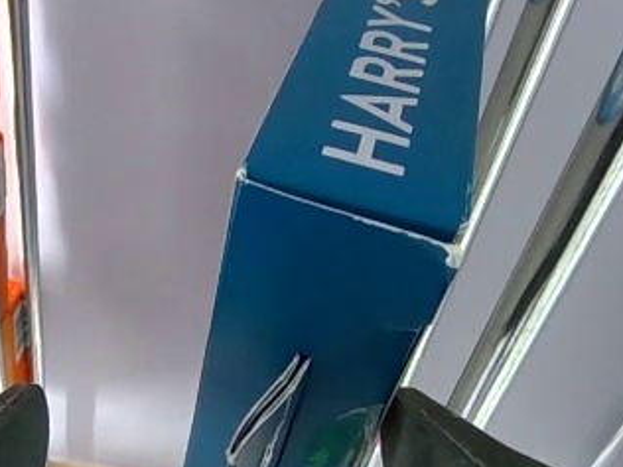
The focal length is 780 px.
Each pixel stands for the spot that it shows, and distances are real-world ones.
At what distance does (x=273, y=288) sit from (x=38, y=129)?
26.1 centimetres

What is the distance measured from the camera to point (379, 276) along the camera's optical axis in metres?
0.113

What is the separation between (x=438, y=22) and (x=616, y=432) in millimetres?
353

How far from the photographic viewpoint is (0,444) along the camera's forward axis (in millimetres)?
114

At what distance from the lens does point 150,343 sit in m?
0.428

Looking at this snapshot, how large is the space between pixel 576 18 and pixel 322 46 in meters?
0.200

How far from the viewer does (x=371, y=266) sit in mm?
112

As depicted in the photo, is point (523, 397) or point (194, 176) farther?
point (523, 397)

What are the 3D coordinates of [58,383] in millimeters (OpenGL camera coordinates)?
(-154, -91, -452)

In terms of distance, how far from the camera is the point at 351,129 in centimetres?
12.1

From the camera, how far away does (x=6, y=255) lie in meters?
0.364

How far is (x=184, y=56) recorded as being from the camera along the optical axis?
323 millimetres

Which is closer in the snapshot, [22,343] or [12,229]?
[12,229]

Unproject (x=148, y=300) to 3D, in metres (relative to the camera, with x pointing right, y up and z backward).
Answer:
(-0.087, -0.036, -0.408)

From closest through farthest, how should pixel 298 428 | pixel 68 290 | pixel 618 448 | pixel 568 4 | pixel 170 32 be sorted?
pixel 298 428 < pixel 568 4 < pixel 170 32 < pixel 68 290 < pixel 618 448

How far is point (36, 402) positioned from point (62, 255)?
262 millimetres

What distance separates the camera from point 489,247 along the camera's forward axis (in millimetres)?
376
